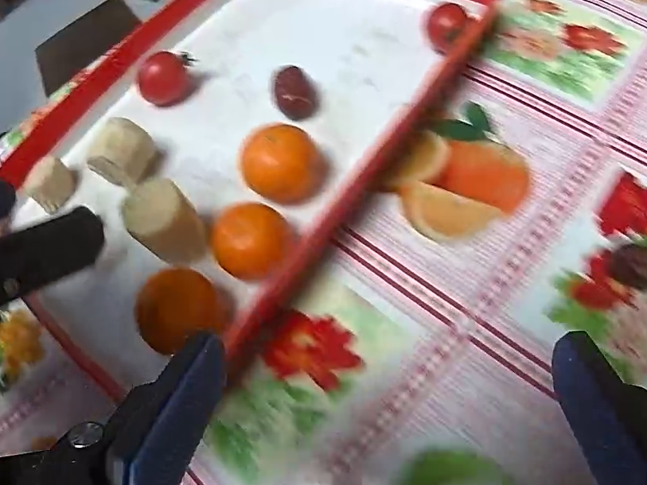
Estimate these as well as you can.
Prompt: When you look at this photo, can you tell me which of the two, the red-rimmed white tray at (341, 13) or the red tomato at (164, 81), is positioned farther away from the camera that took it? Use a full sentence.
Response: Comparing how far the red-rimmed white tray at (341, 13) and the red tomato at (164, 81) are from the camera, the farther is the red-rimmed white tray.

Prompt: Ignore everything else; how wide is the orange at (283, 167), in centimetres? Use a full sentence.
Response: Side to side, the width of the orange at (283, 167) is about 3 centimetres.

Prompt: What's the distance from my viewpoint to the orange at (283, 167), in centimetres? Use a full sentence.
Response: Seen from the camera, the orange at (283, 167) lies at a depth of 21 centimetres.

